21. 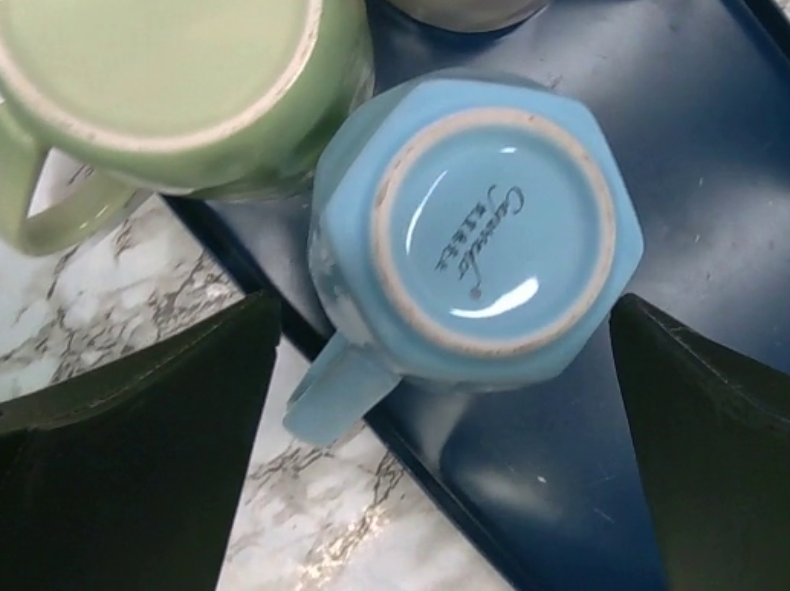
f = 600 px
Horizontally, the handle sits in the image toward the left.
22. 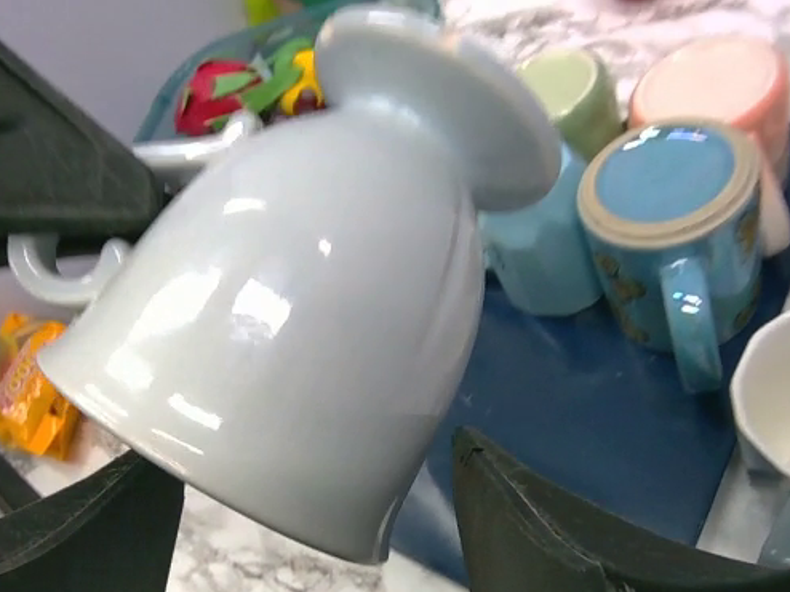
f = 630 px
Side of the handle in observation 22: right.
